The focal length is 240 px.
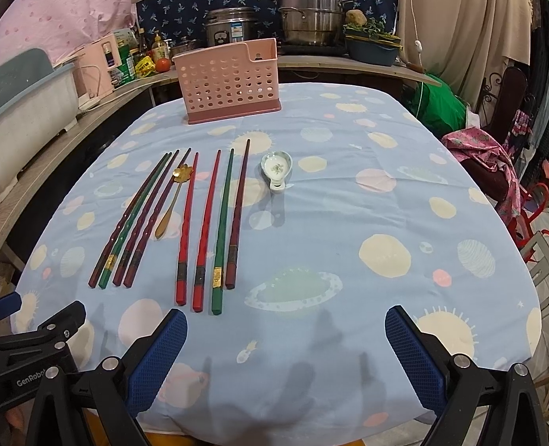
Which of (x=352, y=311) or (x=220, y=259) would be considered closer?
(x=352, y=311)

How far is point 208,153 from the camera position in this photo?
1.121 ft

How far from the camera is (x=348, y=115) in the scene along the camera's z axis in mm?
405

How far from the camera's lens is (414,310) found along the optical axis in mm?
159

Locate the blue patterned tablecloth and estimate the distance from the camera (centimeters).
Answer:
[365, 254], 20.0 centimeters

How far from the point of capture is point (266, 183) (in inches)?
10.99

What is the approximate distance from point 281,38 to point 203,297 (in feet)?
3.758

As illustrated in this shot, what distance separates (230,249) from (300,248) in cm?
6.1

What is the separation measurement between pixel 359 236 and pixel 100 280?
0.257 metres

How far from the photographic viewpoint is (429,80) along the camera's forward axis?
2.257 feet

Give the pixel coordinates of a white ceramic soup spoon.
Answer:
[276,169]

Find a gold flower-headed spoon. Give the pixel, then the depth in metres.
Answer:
(182, 173), 0.300 metres

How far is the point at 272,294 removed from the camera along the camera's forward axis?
0.600ft

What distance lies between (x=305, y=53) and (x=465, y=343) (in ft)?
3.576

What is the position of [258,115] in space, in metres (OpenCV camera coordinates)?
(-0.031, -0.204, 0.430)

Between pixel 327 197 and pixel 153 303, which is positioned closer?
pixel 153 303

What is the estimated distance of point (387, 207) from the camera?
0.772 ft

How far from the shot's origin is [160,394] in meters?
0.129

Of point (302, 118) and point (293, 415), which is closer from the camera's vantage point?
point (293, 415)

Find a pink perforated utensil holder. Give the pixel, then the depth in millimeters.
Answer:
(230,82), 387 millimeters

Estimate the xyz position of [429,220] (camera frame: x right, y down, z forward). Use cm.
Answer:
(16.1, -0.6, 22.0)
